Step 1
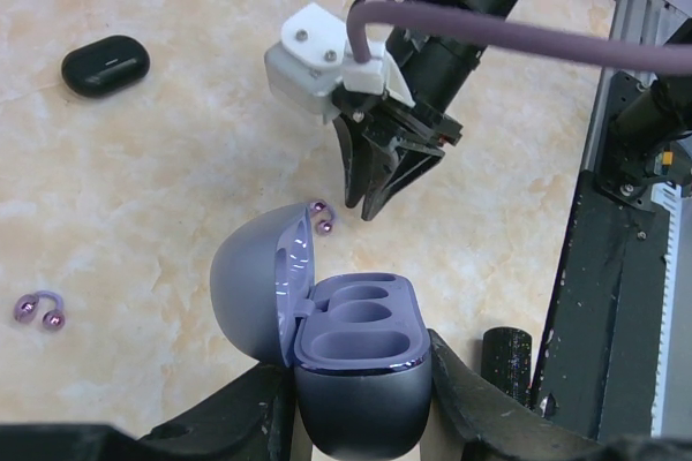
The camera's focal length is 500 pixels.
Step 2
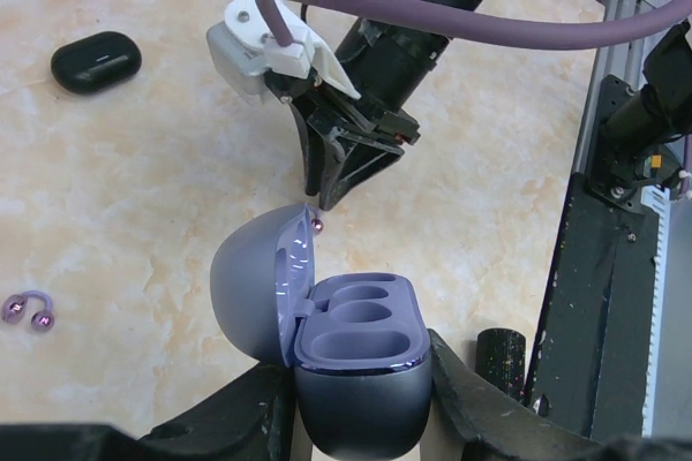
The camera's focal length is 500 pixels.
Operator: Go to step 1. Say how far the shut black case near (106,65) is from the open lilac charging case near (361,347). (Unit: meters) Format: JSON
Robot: {"value_m": 0.386}
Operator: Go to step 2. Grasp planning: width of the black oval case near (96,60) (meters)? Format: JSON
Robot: {"value_m": 0.041}
